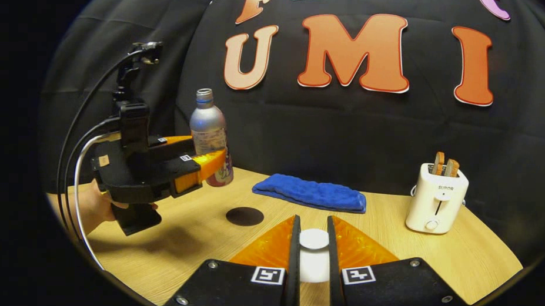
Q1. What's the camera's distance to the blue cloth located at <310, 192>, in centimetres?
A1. 57.3

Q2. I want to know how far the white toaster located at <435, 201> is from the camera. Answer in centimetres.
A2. 27.3

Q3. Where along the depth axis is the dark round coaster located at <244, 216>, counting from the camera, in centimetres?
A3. 46.6

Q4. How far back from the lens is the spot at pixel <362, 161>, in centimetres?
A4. 56.8

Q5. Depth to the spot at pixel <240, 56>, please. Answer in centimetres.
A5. 75.0

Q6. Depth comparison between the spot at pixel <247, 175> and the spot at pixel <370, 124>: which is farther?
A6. spot at pixel <247, 175>

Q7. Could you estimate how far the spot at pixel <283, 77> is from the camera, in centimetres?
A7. 64.8

